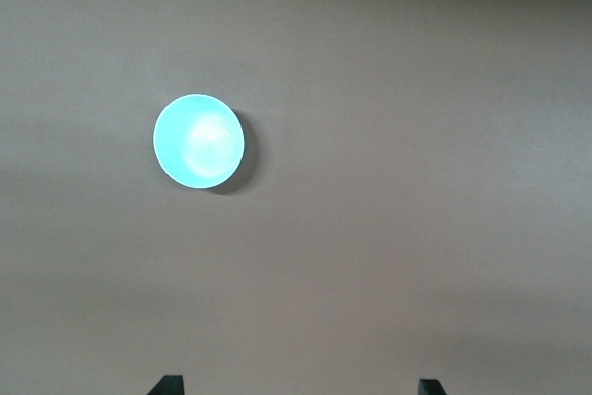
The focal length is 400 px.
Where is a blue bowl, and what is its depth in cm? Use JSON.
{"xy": [199, 141], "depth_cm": 55.5}
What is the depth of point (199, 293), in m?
0.589
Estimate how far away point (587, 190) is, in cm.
54.0
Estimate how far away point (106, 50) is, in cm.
54.4
